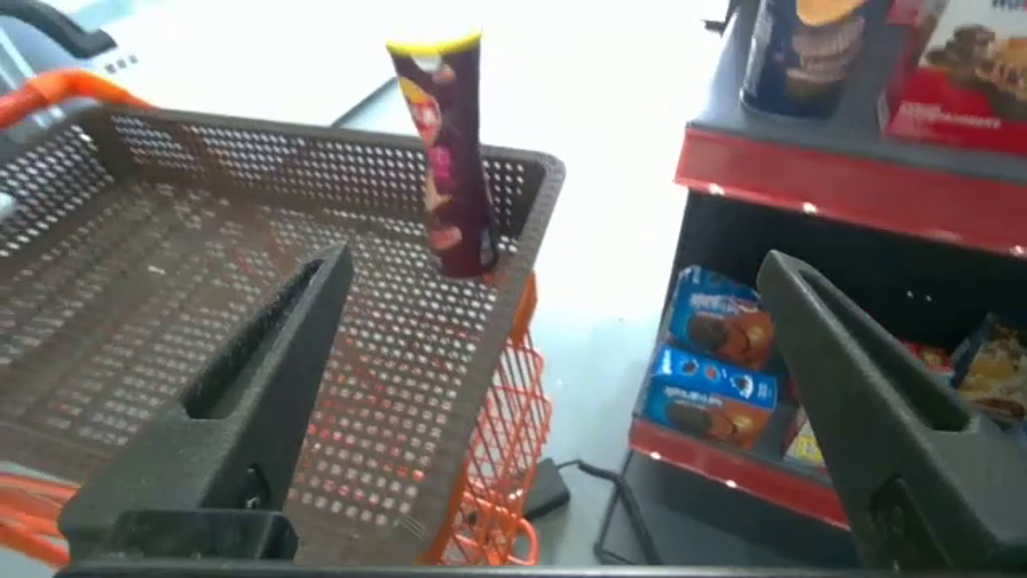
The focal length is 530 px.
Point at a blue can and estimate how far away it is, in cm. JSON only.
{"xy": [807, 32], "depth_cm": 34.3}
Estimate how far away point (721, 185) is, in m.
0.385
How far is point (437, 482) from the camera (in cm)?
28.9
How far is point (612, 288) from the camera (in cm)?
159.4
